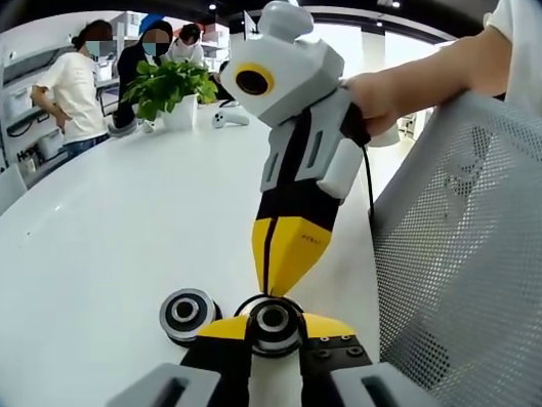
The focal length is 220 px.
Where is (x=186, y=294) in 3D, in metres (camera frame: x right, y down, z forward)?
(-0.062, 0.065, 0.138)

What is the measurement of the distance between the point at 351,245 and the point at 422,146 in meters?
0.14

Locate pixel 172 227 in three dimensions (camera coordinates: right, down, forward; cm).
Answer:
(-11.7, 2.6, 23.7)

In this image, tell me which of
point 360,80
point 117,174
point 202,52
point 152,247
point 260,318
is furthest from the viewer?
point 202,52

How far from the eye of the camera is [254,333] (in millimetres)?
113

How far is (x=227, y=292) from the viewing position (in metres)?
0.16

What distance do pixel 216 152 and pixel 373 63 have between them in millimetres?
5637

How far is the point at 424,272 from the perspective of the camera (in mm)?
151

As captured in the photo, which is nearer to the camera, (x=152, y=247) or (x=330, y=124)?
(x=330, y=124)

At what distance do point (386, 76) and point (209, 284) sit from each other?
249mm

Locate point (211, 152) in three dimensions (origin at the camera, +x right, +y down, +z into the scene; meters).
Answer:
(-0.133, -0.115, 0.463)

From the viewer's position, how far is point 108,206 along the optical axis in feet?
0.95

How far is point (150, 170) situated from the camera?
0.40 m

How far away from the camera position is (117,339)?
11.3cm

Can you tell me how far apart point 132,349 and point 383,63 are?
609.3cm

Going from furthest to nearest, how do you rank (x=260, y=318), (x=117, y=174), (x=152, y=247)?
(x=117, y=174) > (x=152, y=247) > (x=260, y=318)

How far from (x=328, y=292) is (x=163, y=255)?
0.16 m

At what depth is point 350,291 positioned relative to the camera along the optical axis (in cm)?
15.5

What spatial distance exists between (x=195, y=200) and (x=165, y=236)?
77 millimetres

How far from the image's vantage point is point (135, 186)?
13.59 inches

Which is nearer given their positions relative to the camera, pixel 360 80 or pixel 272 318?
pixel 272 318

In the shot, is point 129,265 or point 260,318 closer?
point 260,318

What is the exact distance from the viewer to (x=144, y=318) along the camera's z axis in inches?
5.30
